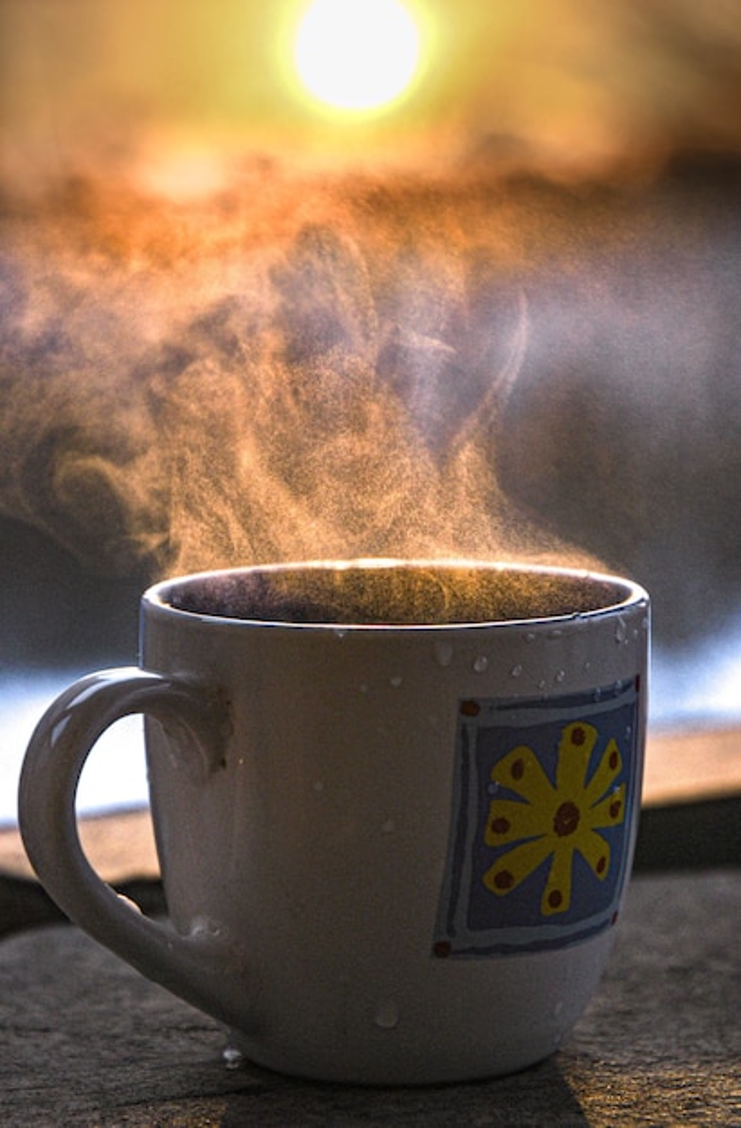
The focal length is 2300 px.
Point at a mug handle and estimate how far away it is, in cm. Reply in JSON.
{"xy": [62, 822], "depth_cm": 40.9}
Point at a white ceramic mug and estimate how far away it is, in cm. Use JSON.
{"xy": [372, 804], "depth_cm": 41.2}
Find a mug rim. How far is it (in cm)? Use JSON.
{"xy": [343, 564], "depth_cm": 47.6}
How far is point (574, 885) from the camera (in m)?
0.425
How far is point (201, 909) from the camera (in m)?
0.432
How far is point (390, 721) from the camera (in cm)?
41.0
